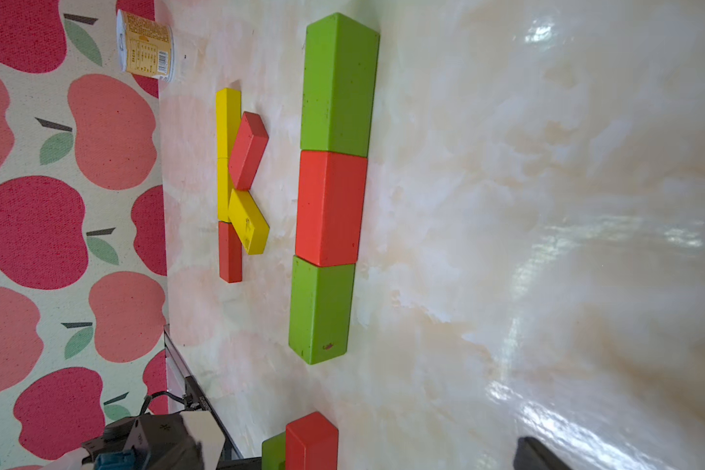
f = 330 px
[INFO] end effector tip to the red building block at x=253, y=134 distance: 10.0 inches
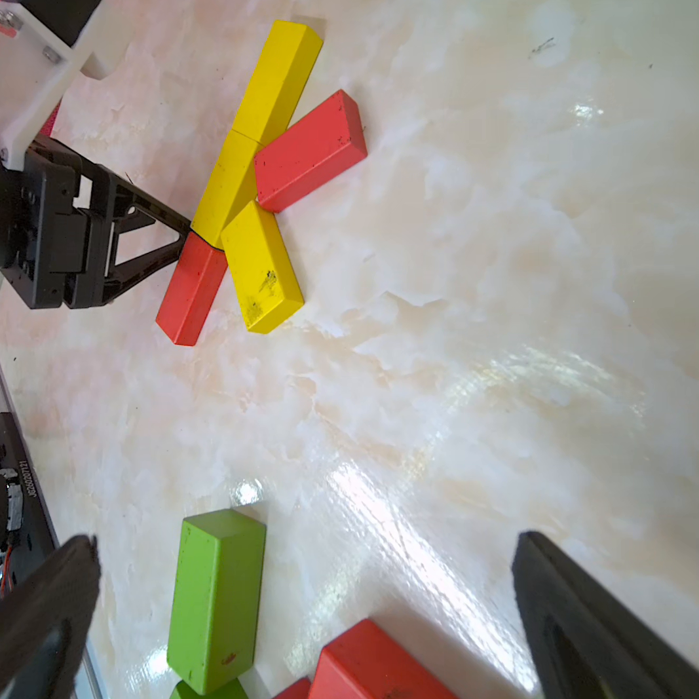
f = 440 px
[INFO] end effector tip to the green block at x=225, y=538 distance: 4.7 inches
